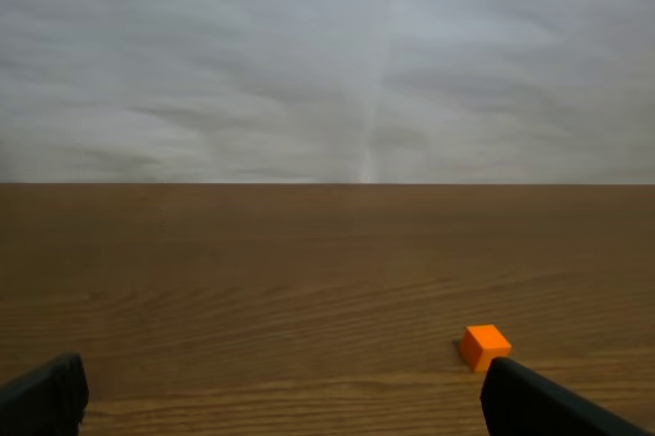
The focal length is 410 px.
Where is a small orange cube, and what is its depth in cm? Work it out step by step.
Pixel: (485, 345)
Edge pixels: (463, 358), (500, 332)
Size in pixels = √((500 − 463)² + (358 − 332)²) = 45 px
True size ≈ 3.7 cm
Depth = focal length × true size / size in pixels = 410 × 3.7 / 45 = 33.7 cm
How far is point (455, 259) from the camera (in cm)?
49.3
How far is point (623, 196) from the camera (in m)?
0.724
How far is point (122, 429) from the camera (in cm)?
27.2
